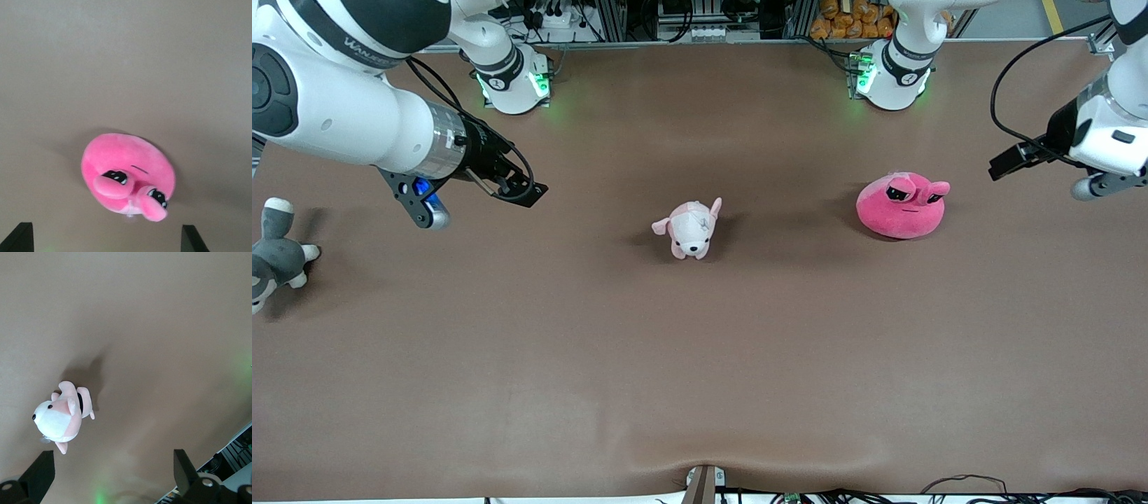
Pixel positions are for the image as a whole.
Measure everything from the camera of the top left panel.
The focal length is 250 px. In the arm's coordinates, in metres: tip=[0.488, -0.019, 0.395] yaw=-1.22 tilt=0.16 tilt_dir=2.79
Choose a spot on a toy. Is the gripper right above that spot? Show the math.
Toy: at (128, 174)
Where the gripper would land: (135, 142)
Error right in the image ≈ -0.006 m
Error up in the image ≈ -0.038 m
Image right, in the arm's axes = (cos(yaw), sin(yaw)) = (cos(-1.22), sin(-1.22)) = (0.344, -0.939)
Image up, in the arm's axes = (-sin(yaw), cos(yaw)) = (0.939, 0.344)
Move = error right × image right + error up × image up = -0.006 × (0.344, -0.939) + (-0.038) × (0.939, 0.344) = (-0.038, -0.007) m
Goal = tip + move = (0.488, -0.019) + (-0.038, -0.007) = (0.450, -0.026) m
Length of the move = √((-0.038)² + (-0.007)²) = 0.039 m
Lined up (within 0.02 m)? 0.039 ≥ 0.02, so no
